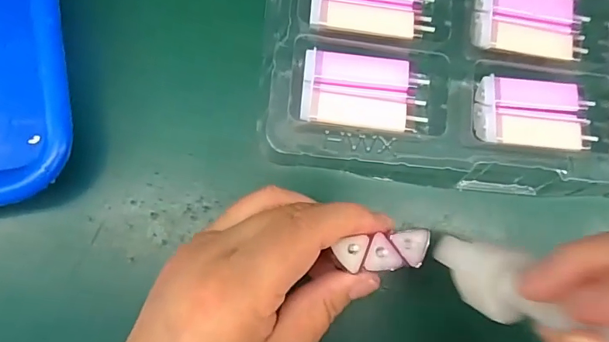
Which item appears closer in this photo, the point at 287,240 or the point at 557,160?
the point at 287,240

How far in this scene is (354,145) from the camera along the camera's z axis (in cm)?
22.6

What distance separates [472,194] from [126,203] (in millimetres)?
189

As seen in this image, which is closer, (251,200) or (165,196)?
(251,200)

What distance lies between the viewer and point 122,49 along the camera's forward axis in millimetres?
244

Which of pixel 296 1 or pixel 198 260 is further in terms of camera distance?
pixel 296 1

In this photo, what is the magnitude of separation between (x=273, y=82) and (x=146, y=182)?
8.5 cm

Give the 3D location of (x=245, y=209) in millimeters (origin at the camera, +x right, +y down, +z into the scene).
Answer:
(-25, 17, 204)

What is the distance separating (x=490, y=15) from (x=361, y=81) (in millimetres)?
87

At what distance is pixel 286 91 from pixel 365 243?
8.9 cm

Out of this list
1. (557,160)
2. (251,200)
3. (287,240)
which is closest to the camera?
(287,240)

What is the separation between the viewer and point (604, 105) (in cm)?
24.9

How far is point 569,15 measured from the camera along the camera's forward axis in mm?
253

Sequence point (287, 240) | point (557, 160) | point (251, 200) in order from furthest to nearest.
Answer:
1. point (557, 160)
2. point (251, 200)
3. point (287, 240)

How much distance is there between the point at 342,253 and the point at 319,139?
65 millimetres

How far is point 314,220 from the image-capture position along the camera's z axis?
17.8 cm

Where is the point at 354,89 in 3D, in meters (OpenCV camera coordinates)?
(0.028, -0.044, 0.242)

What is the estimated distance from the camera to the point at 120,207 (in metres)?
0.243

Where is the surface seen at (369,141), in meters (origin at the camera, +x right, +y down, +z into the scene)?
(0.034, -0.015, 0.227)

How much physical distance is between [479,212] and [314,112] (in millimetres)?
111

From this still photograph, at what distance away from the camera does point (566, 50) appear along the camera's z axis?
251 millimetres

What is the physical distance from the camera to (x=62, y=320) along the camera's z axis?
239mm

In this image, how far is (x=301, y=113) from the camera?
0.235 metres
